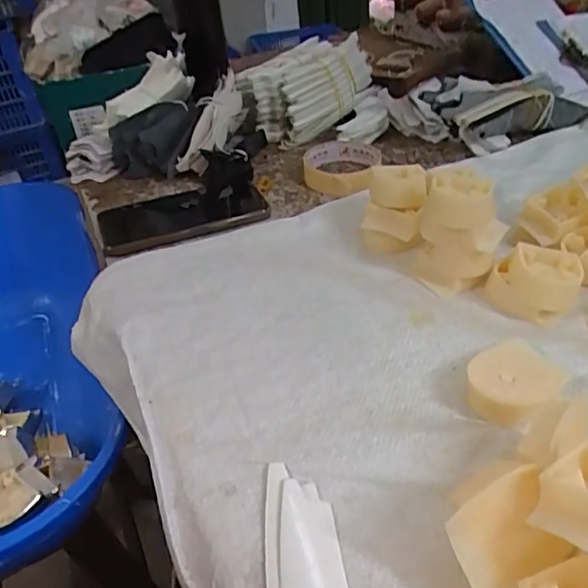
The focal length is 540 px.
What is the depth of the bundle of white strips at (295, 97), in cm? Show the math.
Opposite edges: (251, 118), (367, 62)
Actual size ≈ 18.0 cm
Apparent size = √((367 - 251)² + (118 - 62)²) = 129 px
Depth = focal length · actual size / apparent size = 540 · 18.0 / 129 = 75.3 cm
